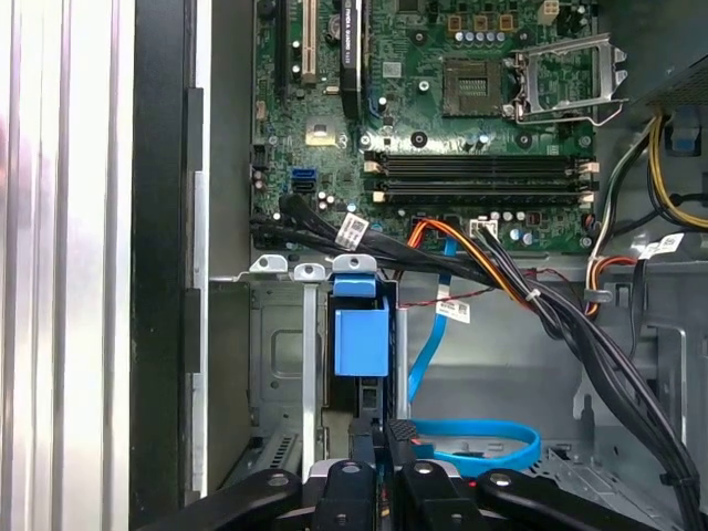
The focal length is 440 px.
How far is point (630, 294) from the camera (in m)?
0.257
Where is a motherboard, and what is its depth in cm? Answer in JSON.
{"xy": [392, 104], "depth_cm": 31.7}
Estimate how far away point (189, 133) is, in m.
0.164
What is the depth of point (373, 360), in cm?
17.3
